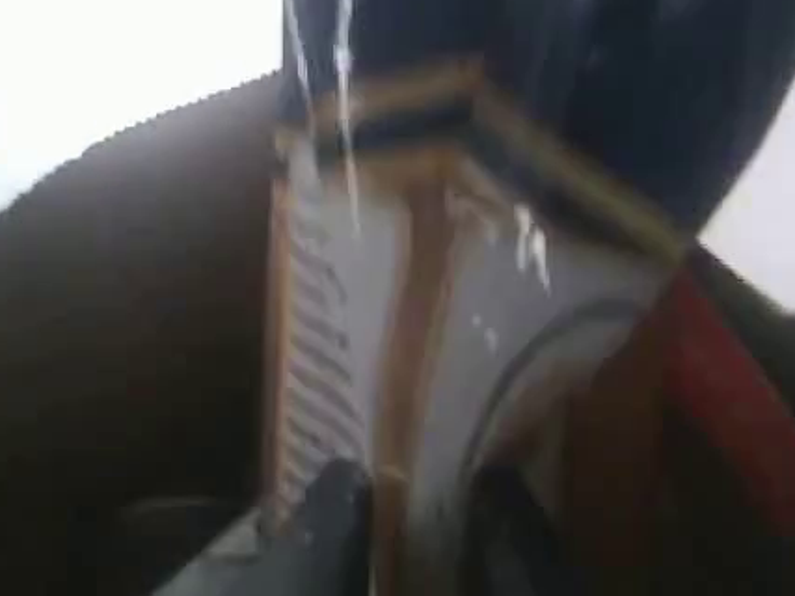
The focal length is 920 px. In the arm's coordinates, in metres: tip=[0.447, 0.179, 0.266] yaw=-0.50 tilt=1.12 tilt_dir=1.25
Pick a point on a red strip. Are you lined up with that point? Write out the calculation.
Red strip: at (751, 412)
Spot straight below the gripper: (417, 532)
Error right in the image ≈ 0.045 m
Error up in the image ≈ 0.018 m
Image right, in the arm's axes = (cos(yaw), sin(yaw)) = (cos(-0.50), sin(-0.50)) = (0.878, -0.479)
Image up, in the arm's axes = (-sin(yaw), cos(yaw)) = (0.479, 0.878)
Move = error right · image right + error up · image up = 0.045 · (0.878, -0.479) + 0.018 · (0.479, 0.878) = (0.048, -0.006) m
Target = tip + move = (0.447, 0.179) + (0.048, -0.006) = (0.495, 0.173) m
Distance to move = √(0.048² + (-0.006)²) = 0.048 m
Lined up (within 0.02 m)? 0.048 ≥ 0.02, so no
